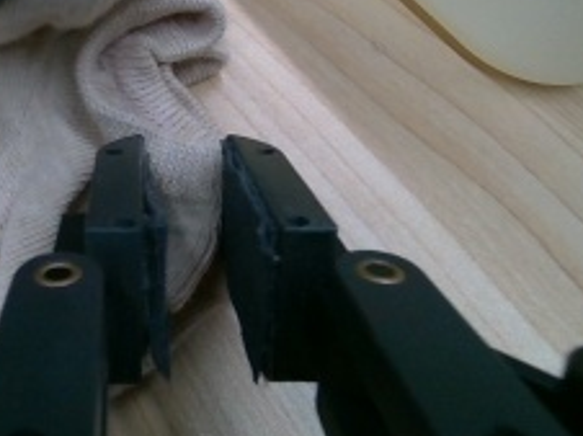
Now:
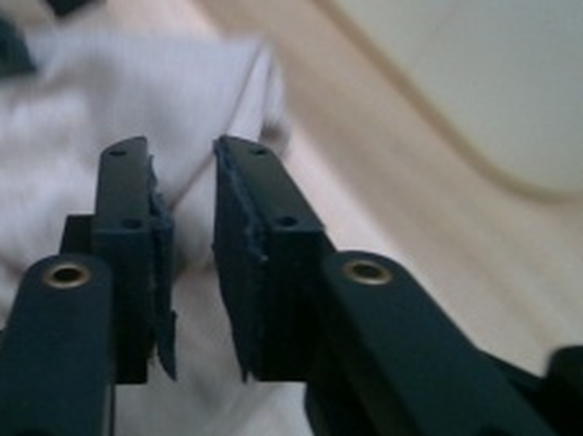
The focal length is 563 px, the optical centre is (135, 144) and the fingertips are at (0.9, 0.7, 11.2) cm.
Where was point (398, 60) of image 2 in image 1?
out of view
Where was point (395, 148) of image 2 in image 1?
[373, 48]
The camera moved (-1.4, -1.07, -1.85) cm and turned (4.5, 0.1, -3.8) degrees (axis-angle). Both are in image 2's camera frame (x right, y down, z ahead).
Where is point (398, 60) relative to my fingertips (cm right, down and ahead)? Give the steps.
Same point in image 1: out of view, so can't triangulate
Depth by eye ≈ 17.4 cm
Right of the camera = (x - centre x) × depth / focal length = (398 - 135) × 17.4 / 563 = 8.1 cm
Down from the camera = (y - centre y) × depth / focal length = (60 - 144) × 17.4 / 563 = -2.6 cm
From the fingertips = (right, down, depth) - fingertips = (8.1, -2.6, 17.4) - (0.9, 0.7, 11.2) = (7.2, -3.3, 6.2) cm
Between the fingers? no
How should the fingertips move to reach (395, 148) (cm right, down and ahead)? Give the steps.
Same point in image 1: (373, 48)
Lens distortion: small
Without the rotation = (373, 48) rotated by (-4.5, -0.1, 3.8) degrees = (374, 109)
Shift in y = 109 - 148 = -39 px
Pixels from centre = 109 - 144 = -35 px
Depth = (focal length × move down - pixels from centre × move ahead) / shift = (563 × (-1.07) - (-35) × (-1.85)) / (-39) = (-602.41 - 64.75) / (-39) = -667.16 / (-39) = 17.1 cm
Right of the camera = (x - centre x) × depth / focal length = (395 - 135) × 17.1 / 563 = 7.9 cm
Down from the camera = (y - centre y) × depth / focal length = (148 - 144) × 17.1 / 563 = 0.1 cm
From the fingertips = (right, down, depth) - fingertips = (7.9, 0.1, 17.1) - (0.9, 0.7, 11.2) = (7.0, -0.6, 5.9) cm
Between the fingers? no
